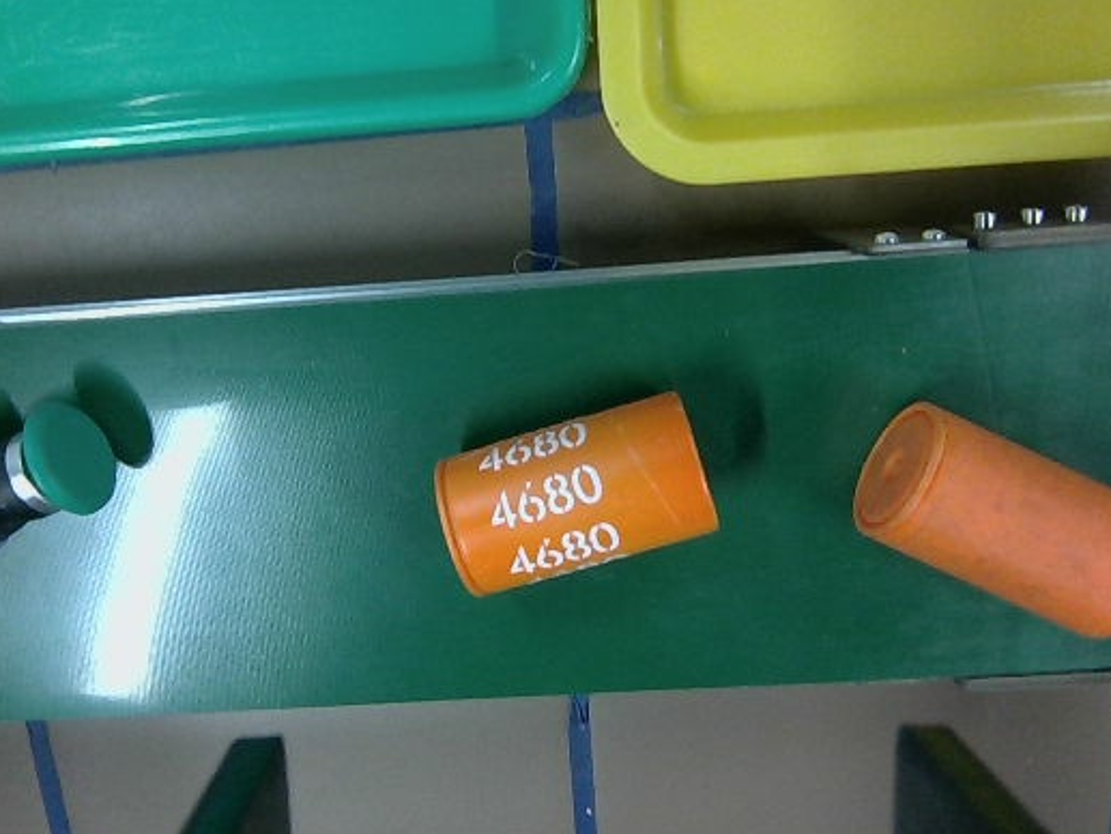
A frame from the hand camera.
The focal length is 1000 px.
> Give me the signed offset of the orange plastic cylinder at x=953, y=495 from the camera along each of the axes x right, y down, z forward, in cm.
(13.1, 3.0, 29.8)
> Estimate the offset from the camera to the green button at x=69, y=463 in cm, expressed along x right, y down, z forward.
(-14.4, 2.3, 32.6)
